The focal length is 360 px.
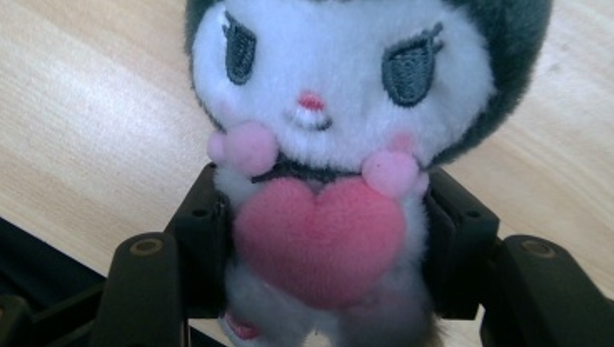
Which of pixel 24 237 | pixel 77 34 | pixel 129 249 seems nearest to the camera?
pixel 129 249

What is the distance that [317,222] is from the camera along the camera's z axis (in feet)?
0.24

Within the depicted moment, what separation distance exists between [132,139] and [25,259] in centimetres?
8.8

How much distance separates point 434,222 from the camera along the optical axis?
3.28 inches

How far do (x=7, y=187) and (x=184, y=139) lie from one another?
88 mm

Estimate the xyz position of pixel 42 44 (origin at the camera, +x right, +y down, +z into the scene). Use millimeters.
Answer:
(-113, -55, 147)

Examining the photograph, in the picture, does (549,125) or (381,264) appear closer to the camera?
(381,264)

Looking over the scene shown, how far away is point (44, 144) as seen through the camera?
0.511 feet

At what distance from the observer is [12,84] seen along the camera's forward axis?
0.15 meters

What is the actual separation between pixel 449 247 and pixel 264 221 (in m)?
0.04

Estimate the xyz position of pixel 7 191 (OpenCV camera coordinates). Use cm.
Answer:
(-13.9, 0.8, 16.0)

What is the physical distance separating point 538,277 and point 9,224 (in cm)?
21.3

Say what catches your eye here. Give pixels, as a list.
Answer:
- small plush toy (329, 139)

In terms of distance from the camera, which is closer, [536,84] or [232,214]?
[232,214]

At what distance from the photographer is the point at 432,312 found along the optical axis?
0.08 metres

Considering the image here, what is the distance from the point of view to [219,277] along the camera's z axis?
0.08 meters

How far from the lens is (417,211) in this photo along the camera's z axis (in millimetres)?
86

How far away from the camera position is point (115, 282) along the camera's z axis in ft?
0.19
